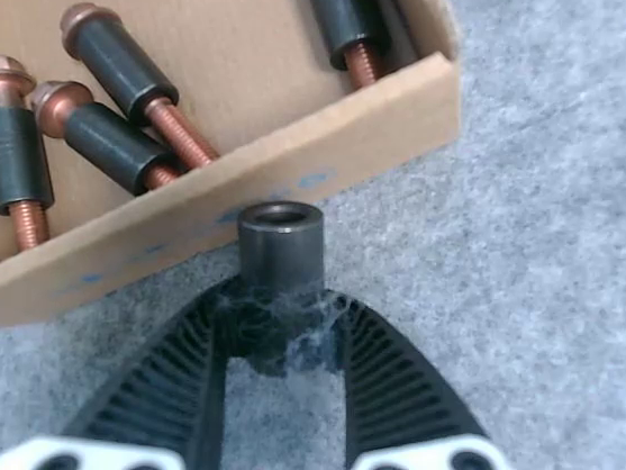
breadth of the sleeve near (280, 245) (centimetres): 1.8
